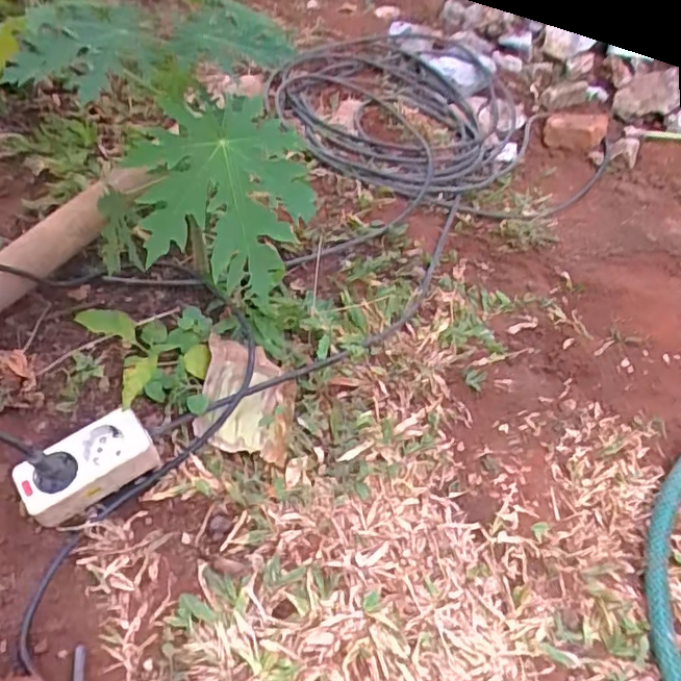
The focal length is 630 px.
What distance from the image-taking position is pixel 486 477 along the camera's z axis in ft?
2.158

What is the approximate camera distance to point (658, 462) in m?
0.691

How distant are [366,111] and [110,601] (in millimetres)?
907

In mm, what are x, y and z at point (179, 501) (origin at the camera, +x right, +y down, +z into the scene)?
(-148, 148, 575)

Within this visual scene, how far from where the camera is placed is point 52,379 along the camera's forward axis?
64.2cm

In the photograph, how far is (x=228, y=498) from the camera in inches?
22.87

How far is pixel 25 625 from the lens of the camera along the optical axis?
512 mm

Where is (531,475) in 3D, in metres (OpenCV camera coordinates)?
(0.205, 0.145, 0.671)

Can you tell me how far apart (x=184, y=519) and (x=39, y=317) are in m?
0.303

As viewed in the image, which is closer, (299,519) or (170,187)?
(170,187)

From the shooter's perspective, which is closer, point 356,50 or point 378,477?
point 378,477

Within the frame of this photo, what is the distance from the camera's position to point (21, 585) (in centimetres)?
53.1

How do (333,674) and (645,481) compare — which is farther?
(645,481)

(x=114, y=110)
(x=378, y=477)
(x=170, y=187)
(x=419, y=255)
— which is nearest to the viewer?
(x=170, y=187)

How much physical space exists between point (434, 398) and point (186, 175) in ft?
1.233

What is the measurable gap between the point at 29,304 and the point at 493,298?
57.9cm

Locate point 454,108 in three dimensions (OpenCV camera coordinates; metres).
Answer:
(0.214, -0.435, 1.173)

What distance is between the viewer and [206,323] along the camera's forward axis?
64.8 centimetres

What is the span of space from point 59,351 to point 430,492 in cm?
42.0

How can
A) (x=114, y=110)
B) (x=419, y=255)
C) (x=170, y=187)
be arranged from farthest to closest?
(x=114, y=110) → (x=419, y=255) → (x=170, y=187)

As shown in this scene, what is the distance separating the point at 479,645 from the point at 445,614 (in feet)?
0.120

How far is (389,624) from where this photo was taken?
1.759ft

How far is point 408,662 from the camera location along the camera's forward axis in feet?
1.692
